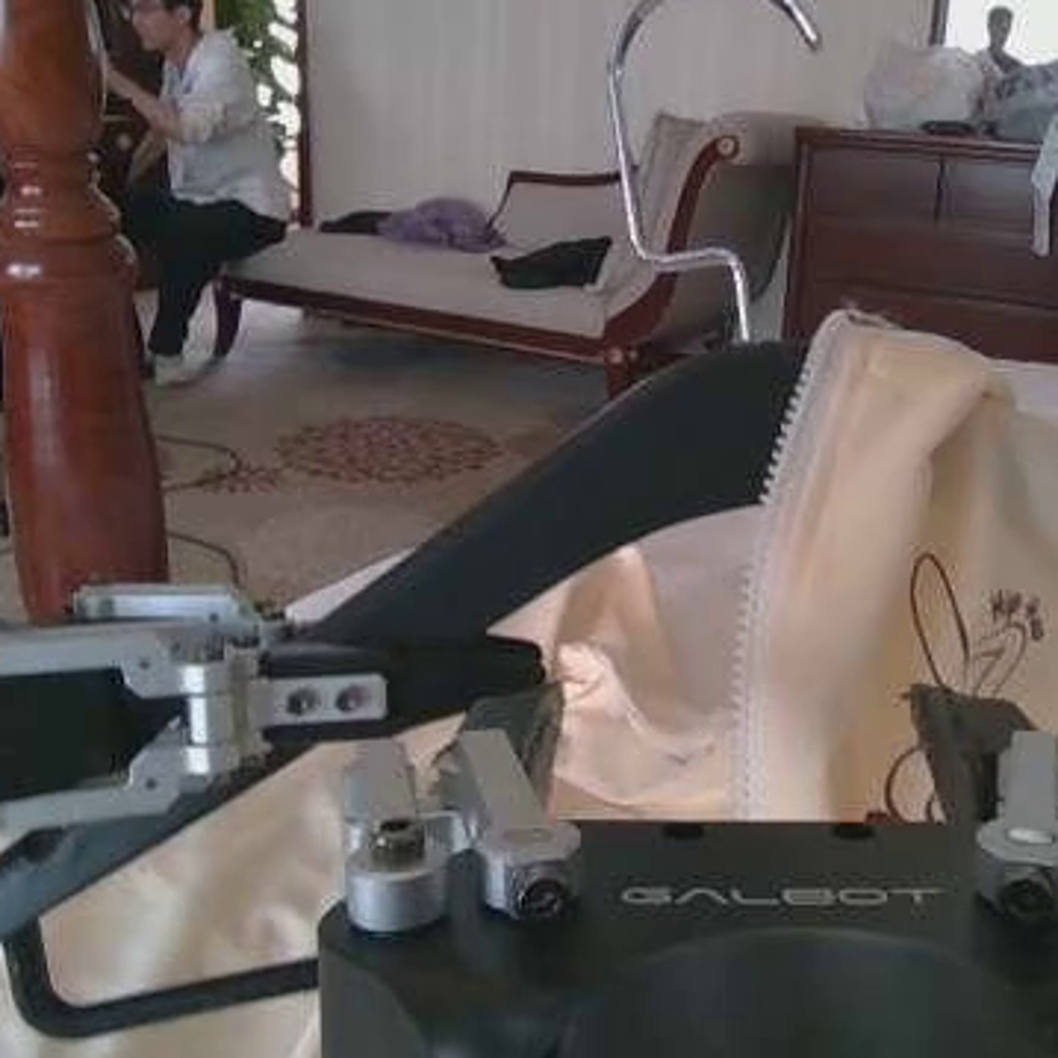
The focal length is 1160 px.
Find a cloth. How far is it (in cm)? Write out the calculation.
Location: (222, 160)
Edge pixels: (200, 43), (230, 199)
Size in pixels = sqrt((230 - 200)^2 + (199 - 43)^2) = 159 px
True size: about 47.5 cm
Distance = focal length * true size / size in pixels = 1160 * 47.5 / 159 = 346.5 cm
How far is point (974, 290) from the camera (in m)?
3.02
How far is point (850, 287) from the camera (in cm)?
315.2
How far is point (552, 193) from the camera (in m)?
3.92
